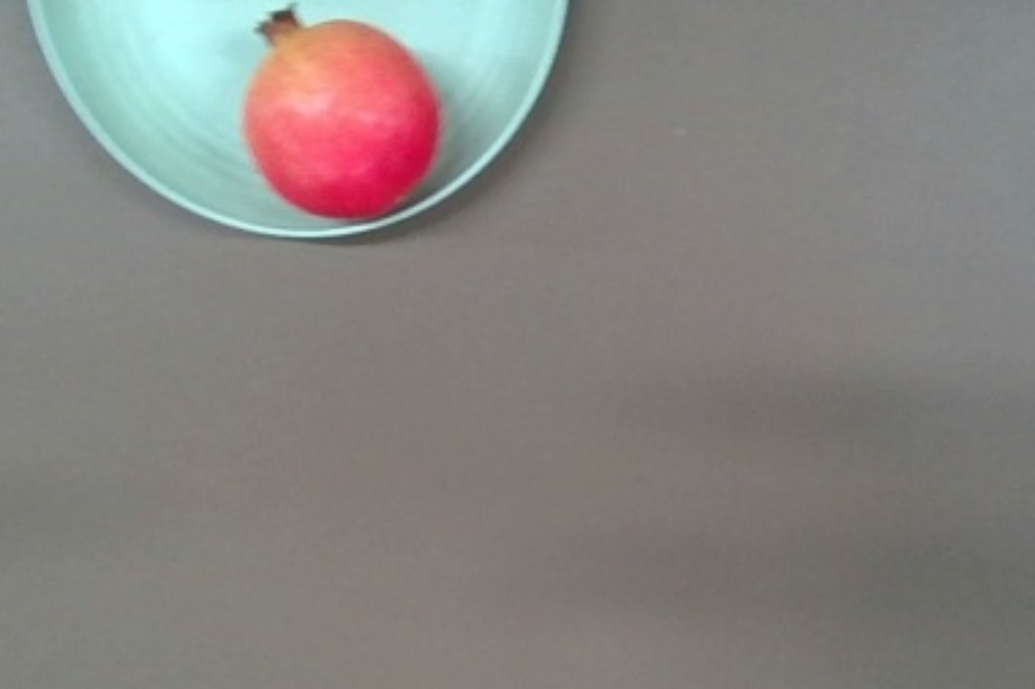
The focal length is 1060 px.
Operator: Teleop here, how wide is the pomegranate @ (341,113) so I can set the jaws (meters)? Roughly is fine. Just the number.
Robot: 0.08
